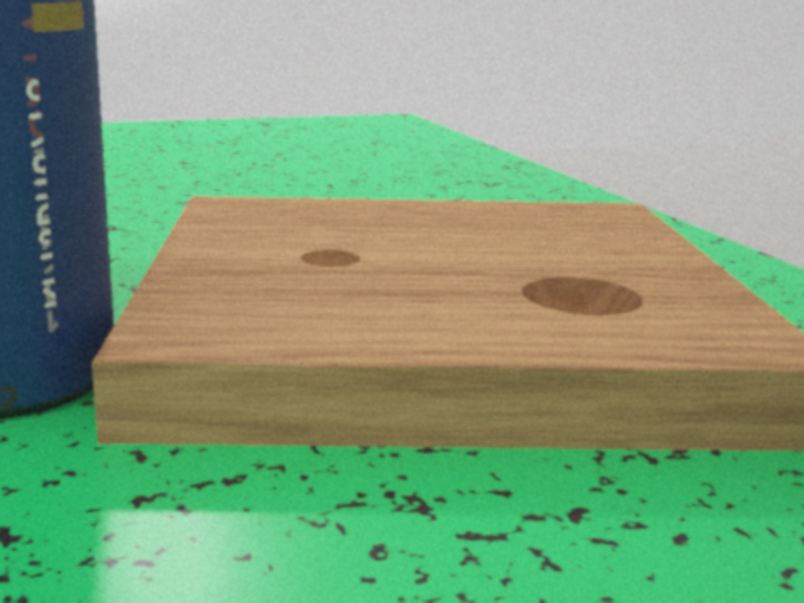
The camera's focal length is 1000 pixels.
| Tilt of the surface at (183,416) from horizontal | 90 degrees |
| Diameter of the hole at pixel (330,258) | 21 millimeters |
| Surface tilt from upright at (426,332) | 90 degrees |
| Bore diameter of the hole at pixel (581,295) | 38 millimeters |
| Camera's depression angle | 19 degrees |
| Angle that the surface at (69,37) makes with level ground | 90 degrees |
